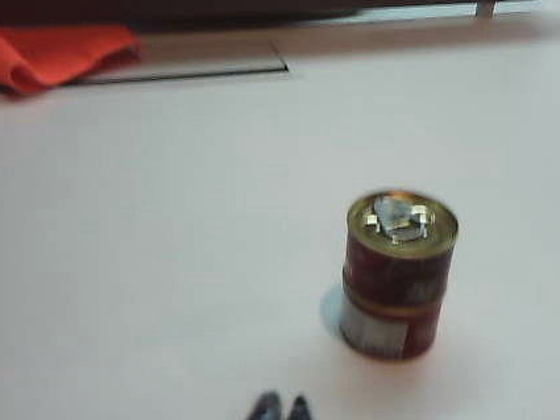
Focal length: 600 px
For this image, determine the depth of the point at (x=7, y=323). about 33.7 cm
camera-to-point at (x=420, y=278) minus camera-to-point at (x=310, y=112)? about -27.3 cm
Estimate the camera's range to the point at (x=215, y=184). about 44.6 cm
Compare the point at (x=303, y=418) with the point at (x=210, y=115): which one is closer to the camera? the point at (x=303, y=418)
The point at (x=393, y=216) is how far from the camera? about 28.6 cm
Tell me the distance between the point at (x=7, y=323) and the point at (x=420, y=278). about 21.9 cm
